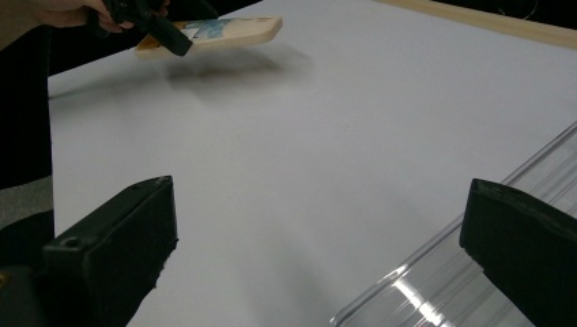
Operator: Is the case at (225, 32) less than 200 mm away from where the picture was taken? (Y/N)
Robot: N
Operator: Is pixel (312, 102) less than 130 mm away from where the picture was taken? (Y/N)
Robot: N
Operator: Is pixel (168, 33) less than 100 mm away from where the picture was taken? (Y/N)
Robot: N
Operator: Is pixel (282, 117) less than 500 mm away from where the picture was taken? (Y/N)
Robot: Y
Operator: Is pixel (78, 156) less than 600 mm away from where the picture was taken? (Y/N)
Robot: Y
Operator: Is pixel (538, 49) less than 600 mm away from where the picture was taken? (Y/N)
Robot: Y
